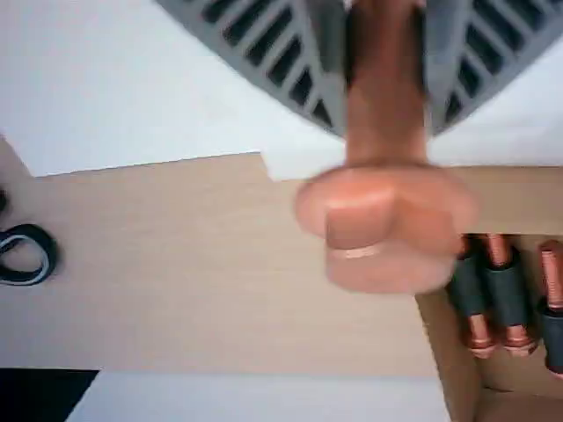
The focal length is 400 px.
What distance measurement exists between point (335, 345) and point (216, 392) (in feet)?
0.417

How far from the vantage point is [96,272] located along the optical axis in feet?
1.207

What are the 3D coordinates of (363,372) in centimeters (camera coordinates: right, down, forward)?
(8.4, 15.2, 36.7)

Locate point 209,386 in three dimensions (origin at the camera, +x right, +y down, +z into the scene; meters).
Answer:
(-0.060, 0.175, 0.389)

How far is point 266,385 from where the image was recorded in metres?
0.385

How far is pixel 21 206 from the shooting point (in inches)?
14.19

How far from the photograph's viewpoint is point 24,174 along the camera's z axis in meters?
0.357

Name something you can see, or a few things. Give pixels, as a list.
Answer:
- copper bolt [388, 176]

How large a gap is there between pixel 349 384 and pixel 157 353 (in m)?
0.184

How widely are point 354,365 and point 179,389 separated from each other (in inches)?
6.76

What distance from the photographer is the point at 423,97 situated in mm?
89

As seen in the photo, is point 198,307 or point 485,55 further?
point 198,307

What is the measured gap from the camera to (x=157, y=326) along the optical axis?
0.377 metres

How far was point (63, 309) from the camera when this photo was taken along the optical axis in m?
0.383

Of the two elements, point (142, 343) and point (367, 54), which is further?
point (142, 343)

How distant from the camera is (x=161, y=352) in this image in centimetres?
38.5

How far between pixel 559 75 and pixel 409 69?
20.3cm
